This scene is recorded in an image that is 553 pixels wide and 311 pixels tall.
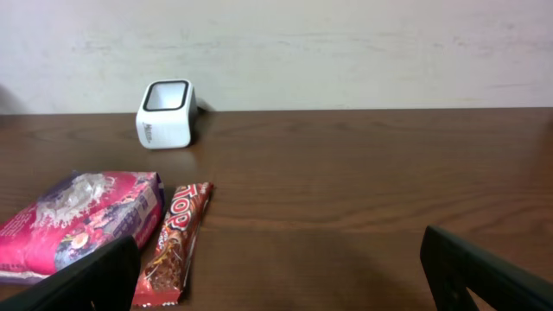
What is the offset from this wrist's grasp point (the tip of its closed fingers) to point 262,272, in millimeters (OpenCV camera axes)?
(-11, 80, 177)

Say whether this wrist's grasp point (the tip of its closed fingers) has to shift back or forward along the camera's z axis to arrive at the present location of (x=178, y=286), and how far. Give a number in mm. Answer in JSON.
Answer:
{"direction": "forward", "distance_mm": 148}

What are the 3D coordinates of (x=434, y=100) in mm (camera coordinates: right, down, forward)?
(326, -109, 567)

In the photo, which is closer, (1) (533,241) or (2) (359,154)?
(1) (533,241)

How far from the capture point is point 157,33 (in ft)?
1.753

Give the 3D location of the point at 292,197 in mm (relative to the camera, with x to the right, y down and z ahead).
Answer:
(24, 56, 365)

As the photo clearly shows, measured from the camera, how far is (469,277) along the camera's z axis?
7.3 cm

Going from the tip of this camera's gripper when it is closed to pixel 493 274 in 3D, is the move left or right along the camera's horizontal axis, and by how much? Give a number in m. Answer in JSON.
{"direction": "right", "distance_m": 0.052}

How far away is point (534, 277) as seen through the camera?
6.1 cm

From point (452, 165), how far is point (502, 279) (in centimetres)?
40.5

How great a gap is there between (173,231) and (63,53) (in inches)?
20.33

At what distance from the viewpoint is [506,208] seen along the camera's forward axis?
1.086 ft

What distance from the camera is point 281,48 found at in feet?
1.749

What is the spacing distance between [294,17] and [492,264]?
1.691 ft

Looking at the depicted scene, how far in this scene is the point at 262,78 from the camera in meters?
0.566

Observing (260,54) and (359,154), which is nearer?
(359,154)

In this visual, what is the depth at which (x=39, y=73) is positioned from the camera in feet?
1.951

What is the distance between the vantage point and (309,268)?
0.901 feet

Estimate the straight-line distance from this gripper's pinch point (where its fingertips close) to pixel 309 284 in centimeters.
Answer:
18.9

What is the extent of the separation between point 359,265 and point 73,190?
298mm

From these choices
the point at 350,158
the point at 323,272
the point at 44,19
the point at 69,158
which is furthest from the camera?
the point at 44,19

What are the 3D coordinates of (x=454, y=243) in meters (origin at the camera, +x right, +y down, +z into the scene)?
(0.051, 0.025, 0.079)

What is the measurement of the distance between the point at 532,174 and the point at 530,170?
0.010m

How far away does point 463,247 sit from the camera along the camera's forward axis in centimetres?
7.6

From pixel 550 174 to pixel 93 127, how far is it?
781mm

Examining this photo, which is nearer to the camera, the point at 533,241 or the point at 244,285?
the point at 244,285

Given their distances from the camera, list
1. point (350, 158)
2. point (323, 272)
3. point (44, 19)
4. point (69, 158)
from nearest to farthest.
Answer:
point (323, 272), point (350, 158), point (69, 158), point (44, 19)
